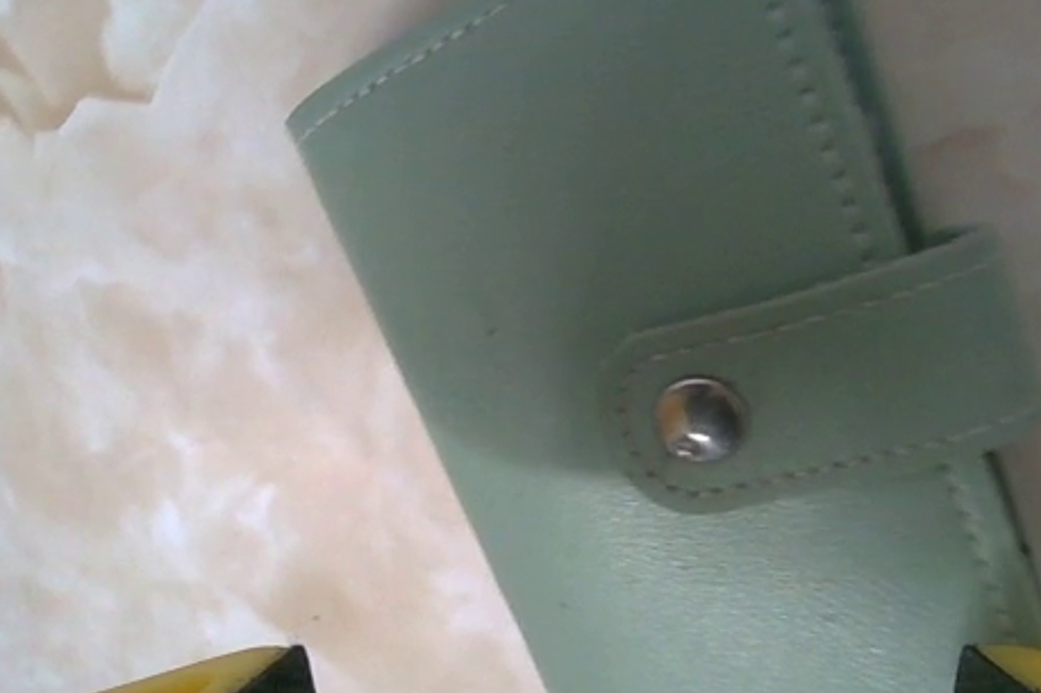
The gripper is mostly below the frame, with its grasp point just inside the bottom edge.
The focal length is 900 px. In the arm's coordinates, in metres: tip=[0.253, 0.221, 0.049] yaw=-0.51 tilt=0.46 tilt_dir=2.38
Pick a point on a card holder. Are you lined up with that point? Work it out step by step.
Card holder: pixel (676, 366)
Spot straight below the gripper: (709, 584)
Gap right in the image ≈ -0.004 m
Gap up in the image ≈ 0.028 m
Image right, in the arm's axes = (cos(yaw), sin(yaw)) = (cos(-0.51), sin(-0.51)) = (0.873, -0.488)
Image up, in the arm's axes = (-sin(yaw), cos(yaw)) = (0.488, 0.873)
Move = gap right × image right + gap up × image up = -0.004 × (0.873, -0.488) + 0.028 × (0.488, 0.873) = (0.010, 0.026) m
Goal = tip + move = (0.253, 0.221) + (0.010, 0.026) = (0.263, 0.247) m
Length of the move = √(0.010² + 0.026²) = 0.028 m
Lined up (within 0.02 m)? 0.028 ≥ 0.02, so no
